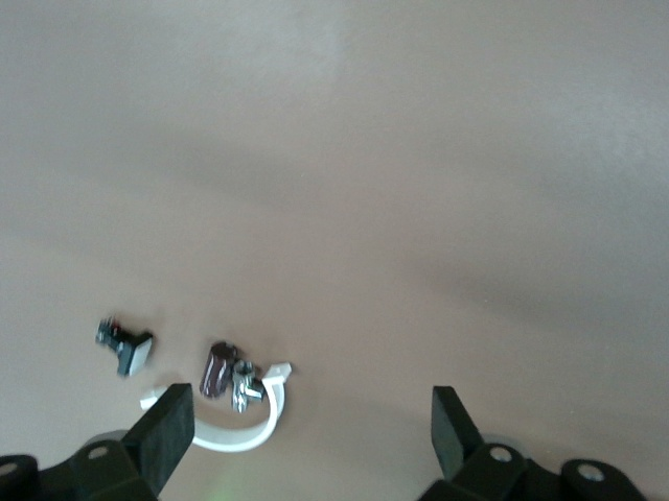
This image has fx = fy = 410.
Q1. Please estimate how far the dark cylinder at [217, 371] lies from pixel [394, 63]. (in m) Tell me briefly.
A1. Somewhere around 0.348 meters.

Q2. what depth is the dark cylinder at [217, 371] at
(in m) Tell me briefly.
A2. About 0.437 meters.

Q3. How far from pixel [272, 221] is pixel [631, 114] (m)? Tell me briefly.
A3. Approximately 0.303 meters.

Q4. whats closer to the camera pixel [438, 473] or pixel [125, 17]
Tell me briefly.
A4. Closer: pixel [125, 17]

